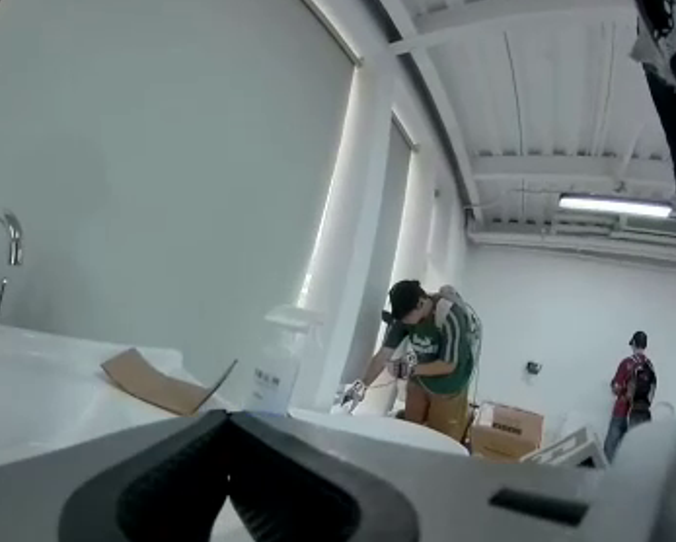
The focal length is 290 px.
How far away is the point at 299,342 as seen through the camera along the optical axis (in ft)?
1.331

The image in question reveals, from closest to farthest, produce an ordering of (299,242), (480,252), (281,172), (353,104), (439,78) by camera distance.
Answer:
(281,172)
(299,242)
(353,104)
(439,78)
(480,252)

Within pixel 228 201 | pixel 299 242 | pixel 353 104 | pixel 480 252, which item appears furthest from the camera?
pixel 480 252

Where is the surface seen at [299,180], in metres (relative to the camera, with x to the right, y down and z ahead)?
(-0.168, -0.428, 1.363)

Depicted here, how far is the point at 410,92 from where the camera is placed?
2.139 meters

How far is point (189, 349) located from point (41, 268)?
0.576 metres

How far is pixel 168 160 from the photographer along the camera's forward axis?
773 mm

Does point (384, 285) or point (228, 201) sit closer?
point (228, 201)

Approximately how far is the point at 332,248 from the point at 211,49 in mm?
1051

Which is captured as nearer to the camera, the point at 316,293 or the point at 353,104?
the point at 316,293

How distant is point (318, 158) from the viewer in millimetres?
1488

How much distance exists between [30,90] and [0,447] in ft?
2.645

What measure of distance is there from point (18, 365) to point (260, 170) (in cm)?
104.9

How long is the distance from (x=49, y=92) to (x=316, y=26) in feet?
4.834

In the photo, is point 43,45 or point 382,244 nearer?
point 43,45

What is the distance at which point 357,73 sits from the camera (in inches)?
70.16

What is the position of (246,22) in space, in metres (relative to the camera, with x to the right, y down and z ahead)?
(-0.294, -1.050, 0.982)

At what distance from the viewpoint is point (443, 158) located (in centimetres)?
301.5

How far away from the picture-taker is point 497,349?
3.825 metres

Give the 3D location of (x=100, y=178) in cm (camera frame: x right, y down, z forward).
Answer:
(-61.5, -26.4, 59.1)

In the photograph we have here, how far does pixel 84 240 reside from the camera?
573 millimetres

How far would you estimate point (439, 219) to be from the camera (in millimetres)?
3460

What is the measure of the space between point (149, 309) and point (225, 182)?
0.529 m
